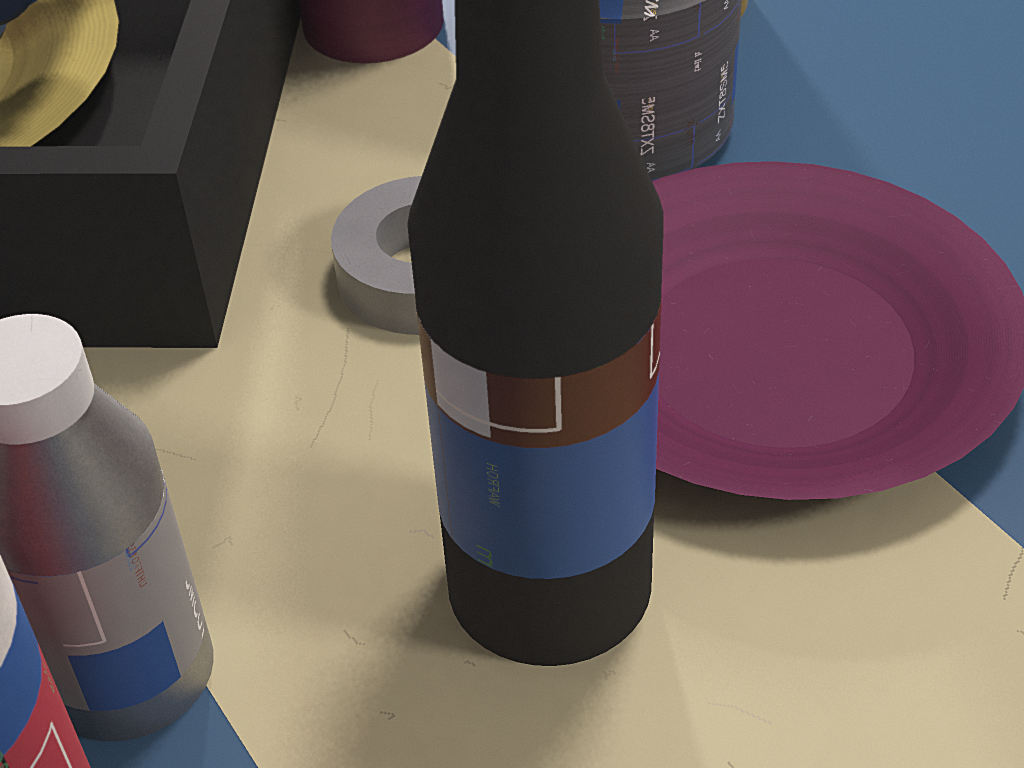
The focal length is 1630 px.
what is distance of the bottle at [94, 541] to the camera
In millimetres, please.
About 390 mm.
How far away from the viewer does the plate at [825, 332] sit? In millimetres, please.
About 542 mm.
How far is point [573, 527] from me, looking through this camera? In millimetres, please.
About 416 mm.
What is the depth value of point [502, 174]? In millimetres, please.
About 347 mm.
For this photo, is point [110, 403] or point [8, 274] closer to the camera?
Point [110, 403].
i need the depth for point [582, 331]
In millimetres, please.
About 368 mm.
